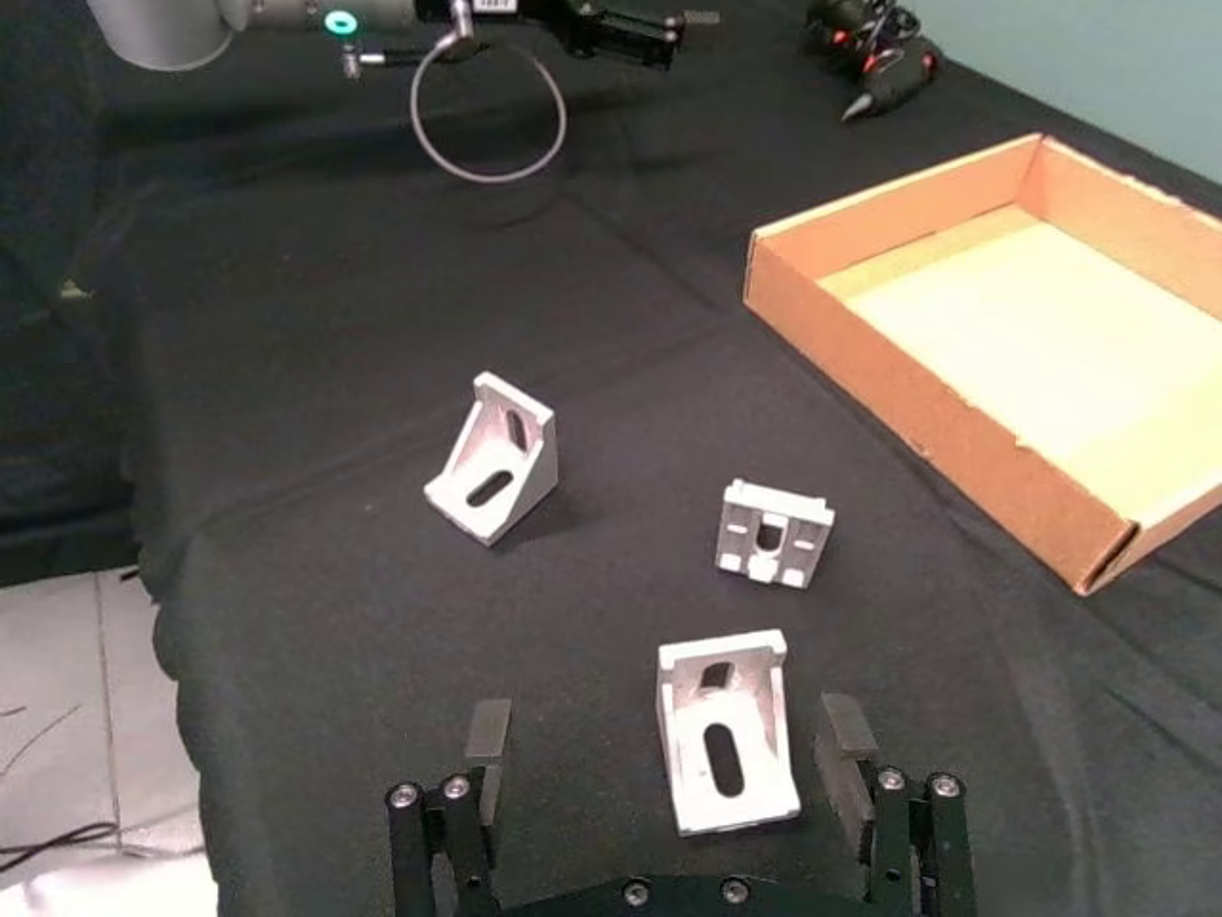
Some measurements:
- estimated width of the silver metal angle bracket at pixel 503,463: 3.9 cm.
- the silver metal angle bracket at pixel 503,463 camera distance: 29.5 cm.
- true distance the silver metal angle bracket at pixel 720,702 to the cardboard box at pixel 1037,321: 26.6 cm.
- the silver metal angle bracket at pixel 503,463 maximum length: 5.5 cm.
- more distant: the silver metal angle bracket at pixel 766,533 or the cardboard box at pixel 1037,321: The cardboard box.
